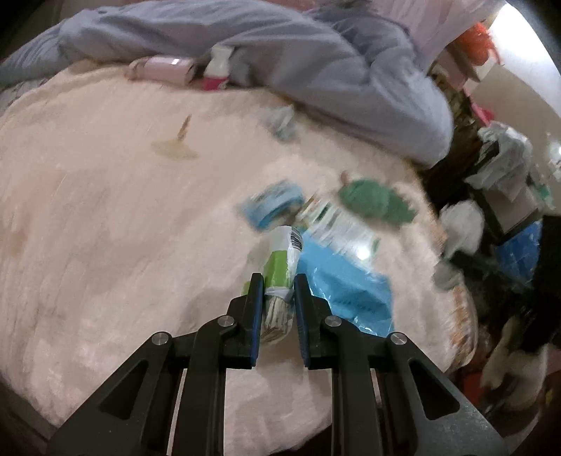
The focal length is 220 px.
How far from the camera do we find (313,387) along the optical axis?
15.1 centimetres

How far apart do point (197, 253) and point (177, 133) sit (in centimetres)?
19.5

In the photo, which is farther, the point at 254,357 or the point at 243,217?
the point at 243,217

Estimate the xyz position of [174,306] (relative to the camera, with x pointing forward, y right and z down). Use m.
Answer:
(0.157, -0.086, 0.064)

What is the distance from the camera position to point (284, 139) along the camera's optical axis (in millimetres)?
343

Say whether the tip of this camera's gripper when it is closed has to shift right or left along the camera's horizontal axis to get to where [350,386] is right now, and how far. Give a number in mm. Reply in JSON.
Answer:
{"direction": "right", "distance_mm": 21}

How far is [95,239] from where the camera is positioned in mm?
154

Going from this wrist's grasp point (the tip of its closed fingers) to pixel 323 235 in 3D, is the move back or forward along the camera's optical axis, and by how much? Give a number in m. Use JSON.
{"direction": "forward", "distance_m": 0.084}

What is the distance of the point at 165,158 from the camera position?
9.54 inches

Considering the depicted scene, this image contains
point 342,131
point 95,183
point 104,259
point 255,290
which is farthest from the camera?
point 342,131

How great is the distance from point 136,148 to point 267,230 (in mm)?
207

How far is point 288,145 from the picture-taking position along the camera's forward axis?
13.40 inches

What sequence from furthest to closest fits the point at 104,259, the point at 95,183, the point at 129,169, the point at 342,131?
the point at 342,131 → the point at 129,169 → the point at 95,183 → the point at 104,259

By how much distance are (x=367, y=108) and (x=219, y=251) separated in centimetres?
33.8

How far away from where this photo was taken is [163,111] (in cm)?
27.5

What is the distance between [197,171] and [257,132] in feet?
0.447

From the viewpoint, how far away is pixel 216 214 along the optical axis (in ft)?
0.749

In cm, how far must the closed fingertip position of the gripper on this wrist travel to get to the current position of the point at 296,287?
2.9

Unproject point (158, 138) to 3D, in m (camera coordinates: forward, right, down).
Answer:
(0.252, -0.169, -0.129)

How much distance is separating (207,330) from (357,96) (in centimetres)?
39.1

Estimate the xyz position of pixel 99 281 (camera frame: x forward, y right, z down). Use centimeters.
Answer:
(13.7, -15.6, 4.6)

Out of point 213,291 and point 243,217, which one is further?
point 243,217

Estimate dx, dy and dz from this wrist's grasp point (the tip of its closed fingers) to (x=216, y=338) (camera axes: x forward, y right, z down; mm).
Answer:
(-61, -22, 5)

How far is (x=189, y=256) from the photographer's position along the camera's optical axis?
7.45 inches

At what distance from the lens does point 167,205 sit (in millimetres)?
210

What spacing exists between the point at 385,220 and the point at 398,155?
195 mm
